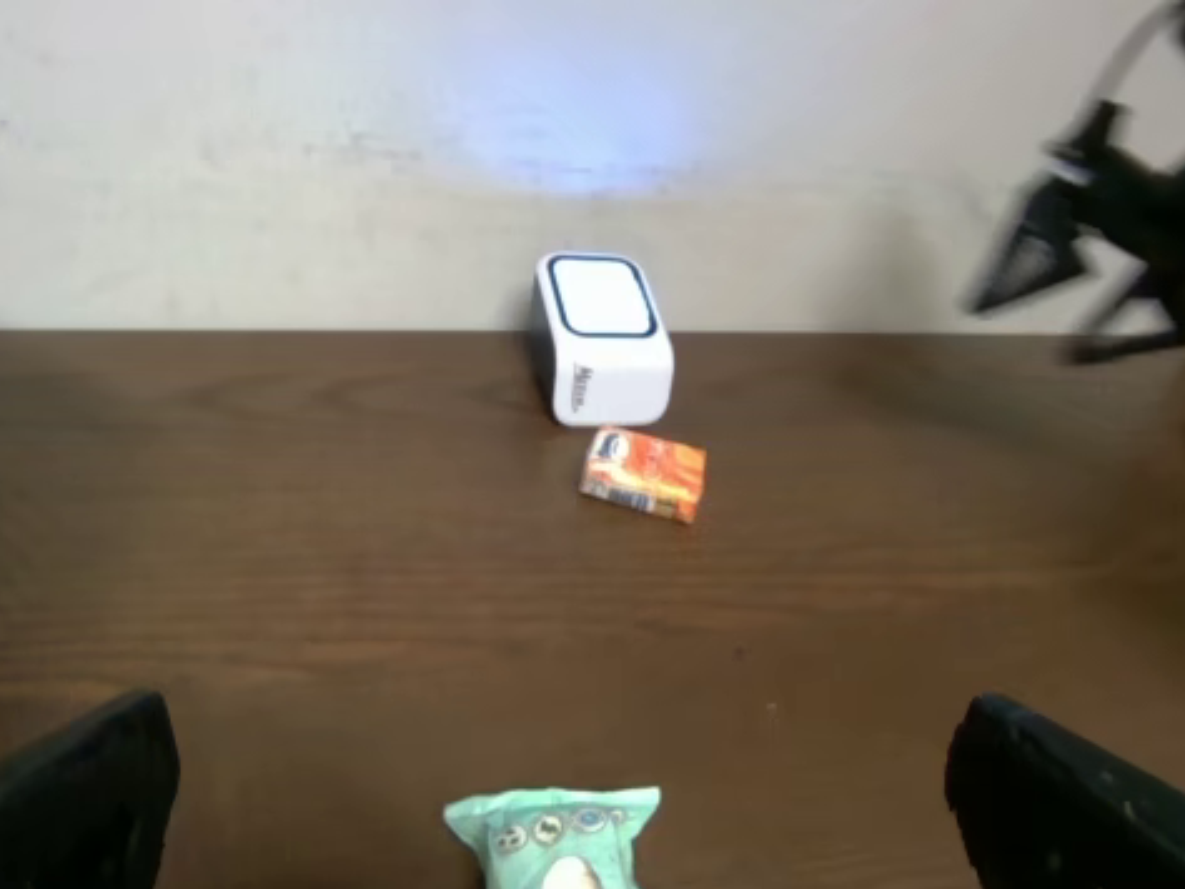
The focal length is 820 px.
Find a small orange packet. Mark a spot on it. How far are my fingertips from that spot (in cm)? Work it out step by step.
Where the fingertips would meet: pixel (547, 740), depth: about 9.5 cm
Small orange packet: pixel (642, 472), depth: about 53.3 cm
Forward = object depth - fingertip depth = 53.3 - 9.5 = 43.8 cm
Right of the fingertips: about 5.8 cm
Down from the fingertips: about -2.1 cm
Distance = sqrt(forward^2 + right^2 + down^2) = sqrt(43.8^2 + 5.8^2 + (-2.1)^2) = 44.2 cm
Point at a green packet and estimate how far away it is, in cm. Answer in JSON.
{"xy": [547, 837], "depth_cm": 30.5}
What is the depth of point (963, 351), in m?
0.818
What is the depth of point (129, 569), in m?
0.422
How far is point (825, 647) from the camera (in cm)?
44.8
